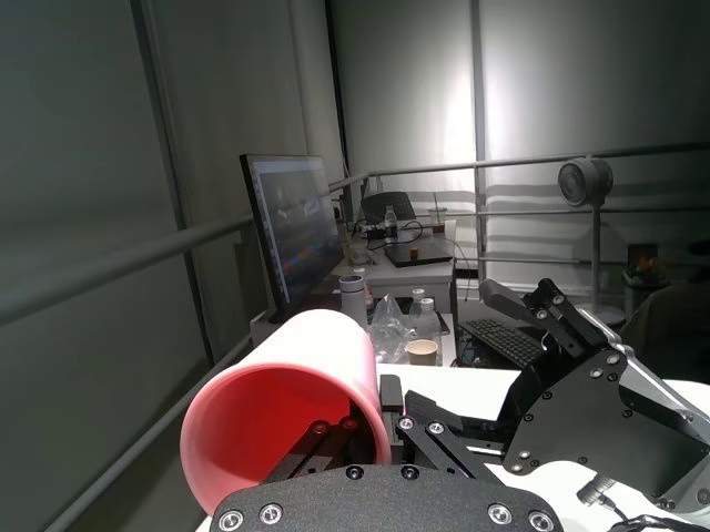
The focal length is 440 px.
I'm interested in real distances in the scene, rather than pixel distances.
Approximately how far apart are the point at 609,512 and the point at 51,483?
93.3 cm

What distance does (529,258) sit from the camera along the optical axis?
2946 millimetres

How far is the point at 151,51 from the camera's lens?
1157 mm

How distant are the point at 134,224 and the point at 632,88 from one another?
2703 millimetres

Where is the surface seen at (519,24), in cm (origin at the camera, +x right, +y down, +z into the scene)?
(100.1, -143.2, 256.2)

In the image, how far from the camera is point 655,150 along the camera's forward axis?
248.8cm

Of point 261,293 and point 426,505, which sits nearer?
point 426,505

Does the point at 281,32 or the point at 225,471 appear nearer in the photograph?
the point at 225,471

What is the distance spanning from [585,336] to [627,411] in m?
0.05

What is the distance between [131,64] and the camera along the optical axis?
42.71 inches

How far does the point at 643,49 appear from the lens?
7.815ft

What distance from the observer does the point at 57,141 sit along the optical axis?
2.852 ft

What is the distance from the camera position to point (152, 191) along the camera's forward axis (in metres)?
1.15

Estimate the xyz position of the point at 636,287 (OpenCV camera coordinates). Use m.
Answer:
(1.593, 0.125, 2.411)

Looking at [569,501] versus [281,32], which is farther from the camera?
[281,32]

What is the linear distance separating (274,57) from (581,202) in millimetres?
1796

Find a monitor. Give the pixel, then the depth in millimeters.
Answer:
[294, 233], 1086 millimeters

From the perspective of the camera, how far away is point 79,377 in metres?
0.89
